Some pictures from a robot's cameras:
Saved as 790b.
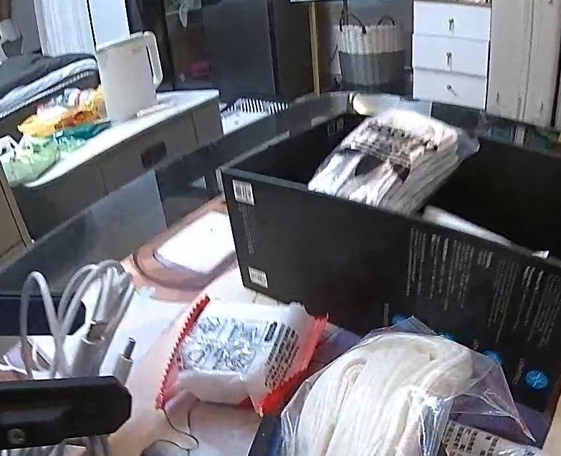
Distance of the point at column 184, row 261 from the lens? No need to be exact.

~29 cm

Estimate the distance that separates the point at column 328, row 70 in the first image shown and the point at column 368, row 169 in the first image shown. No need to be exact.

~233 cm

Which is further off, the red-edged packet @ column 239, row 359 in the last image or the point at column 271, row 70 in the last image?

the point at column 271, row 70 in the last image

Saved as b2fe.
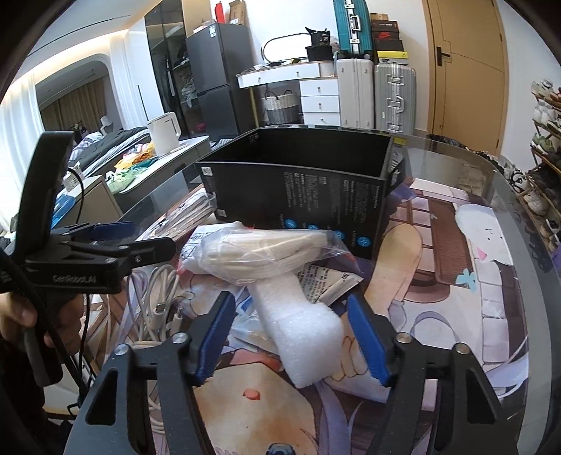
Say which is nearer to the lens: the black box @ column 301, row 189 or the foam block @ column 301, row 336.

the foam block

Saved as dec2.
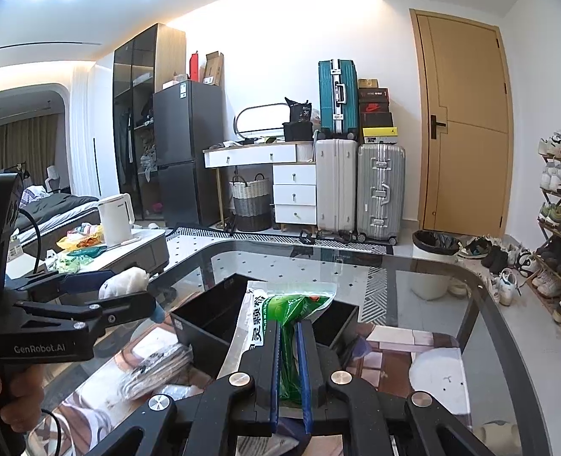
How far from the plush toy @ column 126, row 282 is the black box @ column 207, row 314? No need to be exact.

~18 cm

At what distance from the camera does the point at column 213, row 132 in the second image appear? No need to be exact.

~218 cm

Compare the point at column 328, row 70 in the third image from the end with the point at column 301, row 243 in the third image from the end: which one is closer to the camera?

the point at column 301, row 243 in the third image from the end

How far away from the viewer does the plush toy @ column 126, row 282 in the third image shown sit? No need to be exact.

~16 cm

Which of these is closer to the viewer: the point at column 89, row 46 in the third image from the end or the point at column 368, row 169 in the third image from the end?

the point at column 368, row 169 in the third image from the end

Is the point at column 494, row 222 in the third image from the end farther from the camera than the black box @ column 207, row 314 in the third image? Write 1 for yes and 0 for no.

0

